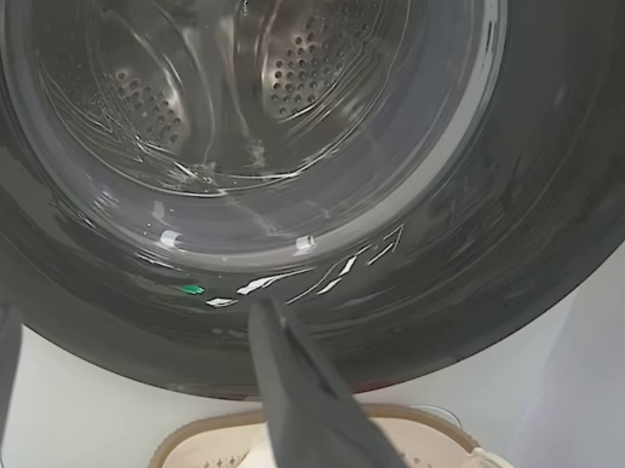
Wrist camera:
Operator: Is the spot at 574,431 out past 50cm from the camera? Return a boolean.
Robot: True
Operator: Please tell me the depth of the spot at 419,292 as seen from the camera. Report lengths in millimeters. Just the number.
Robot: 501
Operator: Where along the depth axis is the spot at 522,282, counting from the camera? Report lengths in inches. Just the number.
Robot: 19.4
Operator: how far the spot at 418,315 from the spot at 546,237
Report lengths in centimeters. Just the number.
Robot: 10.4
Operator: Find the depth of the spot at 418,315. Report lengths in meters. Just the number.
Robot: 0.501
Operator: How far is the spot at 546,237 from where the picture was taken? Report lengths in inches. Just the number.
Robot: 19.0
